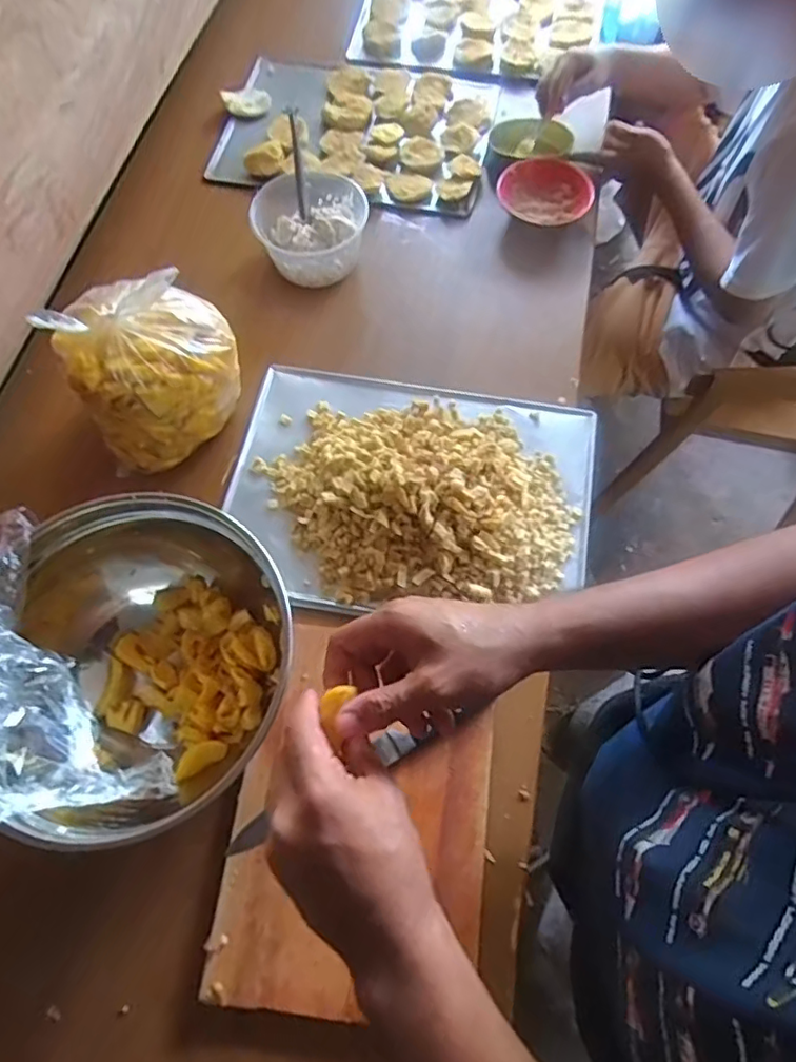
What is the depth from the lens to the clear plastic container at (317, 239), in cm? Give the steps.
Opposite edges: (248, 219), (368, 219)
True size across the line of sight ≈ 18.6 cm
Size in the image = 368 - 248 = 120 px
Focal length ≈ 610 px
Depth = focal length · true size / size in the image = 610 · 18.6 / 120 = 94.5 cm
